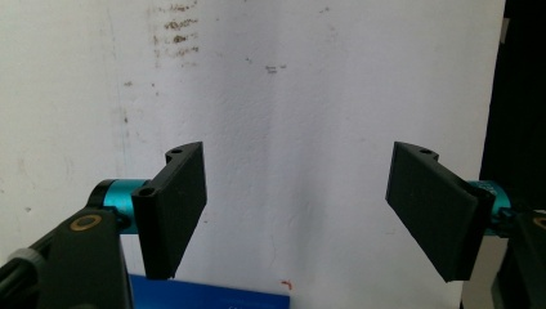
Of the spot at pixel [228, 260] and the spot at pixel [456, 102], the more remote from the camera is the spot at pixel [228, 260].
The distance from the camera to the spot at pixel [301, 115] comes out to 22.4 centimeters.
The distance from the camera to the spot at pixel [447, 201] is 7.8 centimeters.
